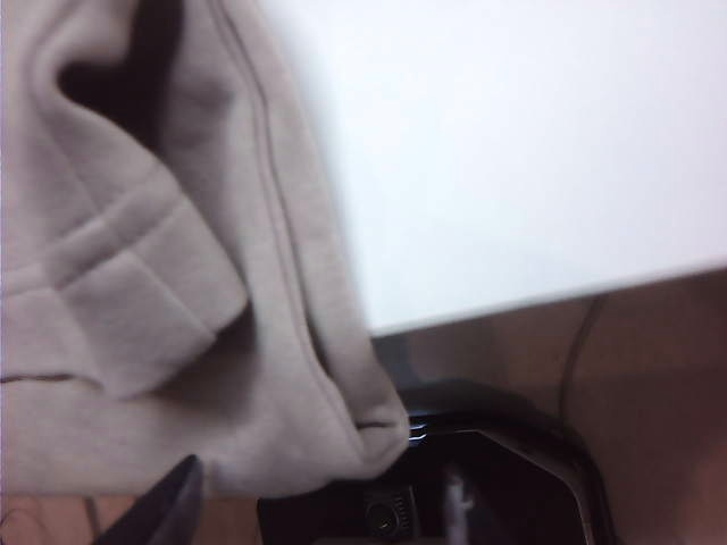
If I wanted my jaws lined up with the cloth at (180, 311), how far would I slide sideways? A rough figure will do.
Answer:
Left 2 cm.
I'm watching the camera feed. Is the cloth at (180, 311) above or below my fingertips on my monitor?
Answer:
Above.
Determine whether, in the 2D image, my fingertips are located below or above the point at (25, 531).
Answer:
Above.
